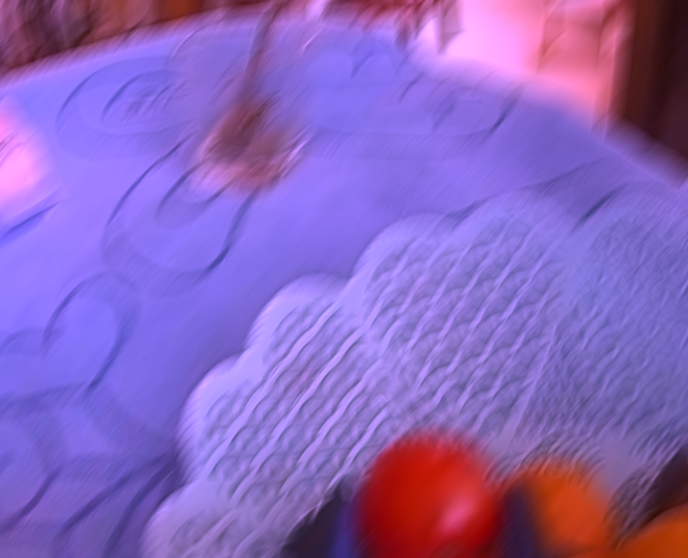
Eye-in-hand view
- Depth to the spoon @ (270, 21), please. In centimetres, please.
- Approx. 35.2 centimeters.
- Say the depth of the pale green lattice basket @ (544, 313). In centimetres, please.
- Approx. 21.5 centimeters.
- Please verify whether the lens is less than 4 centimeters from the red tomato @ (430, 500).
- No.
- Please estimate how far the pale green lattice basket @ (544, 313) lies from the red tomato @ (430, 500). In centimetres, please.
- Approx. 12.4 centimeters.
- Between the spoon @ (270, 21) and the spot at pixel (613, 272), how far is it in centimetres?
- Approx. 24.3 centimeters.
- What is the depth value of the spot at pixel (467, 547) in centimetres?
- Approx. 10.4 centimeters.
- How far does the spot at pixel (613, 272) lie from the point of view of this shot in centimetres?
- Approx. 20.8 centimeters.
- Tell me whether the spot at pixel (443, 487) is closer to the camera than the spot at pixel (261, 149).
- Yes.
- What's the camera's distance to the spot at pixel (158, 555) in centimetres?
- Approx. 13.9 centimeters.
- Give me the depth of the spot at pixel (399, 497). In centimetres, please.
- Approx. 10.8 centimeters.
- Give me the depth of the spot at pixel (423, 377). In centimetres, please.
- Approx. 21.1 centimeters.
